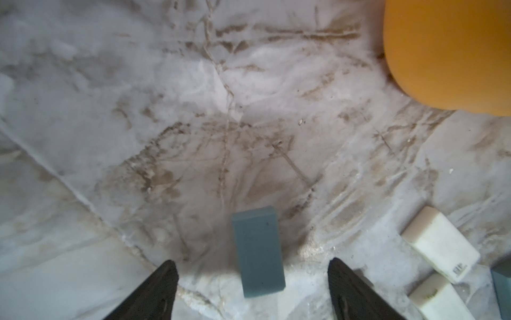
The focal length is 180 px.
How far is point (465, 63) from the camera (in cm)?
6.7
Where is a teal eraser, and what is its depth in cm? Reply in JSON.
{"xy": [256, 278], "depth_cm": 9.7}
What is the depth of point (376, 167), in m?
0.108
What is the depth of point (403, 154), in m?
0.108
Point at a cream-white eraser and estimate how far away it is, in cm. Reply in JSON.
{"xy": [432, 235], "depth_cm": 10.6}
